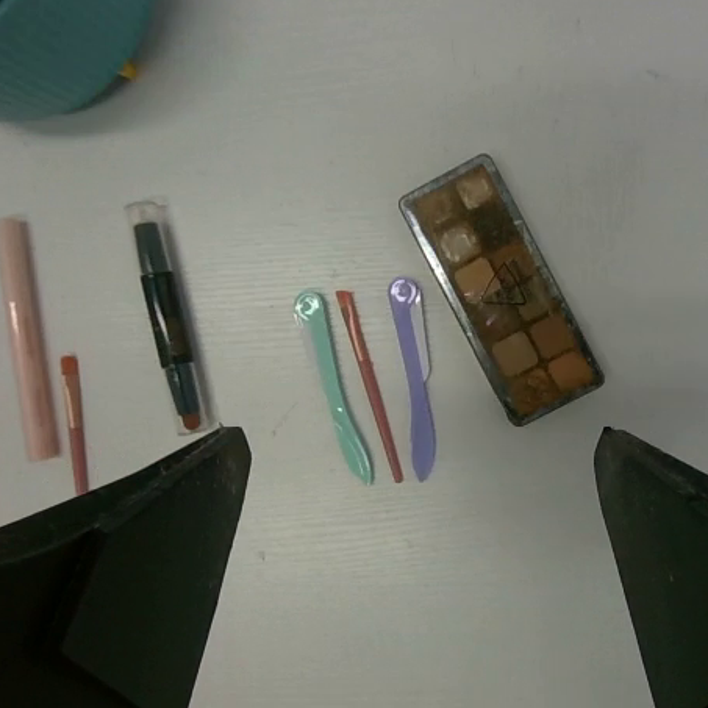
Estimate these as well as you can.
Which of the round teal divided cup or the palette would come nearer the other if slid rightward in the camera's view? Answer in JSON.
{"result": "the round teal divided cup"}
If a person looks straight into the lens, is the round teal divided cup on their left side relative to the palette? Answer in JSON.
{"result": "no"}
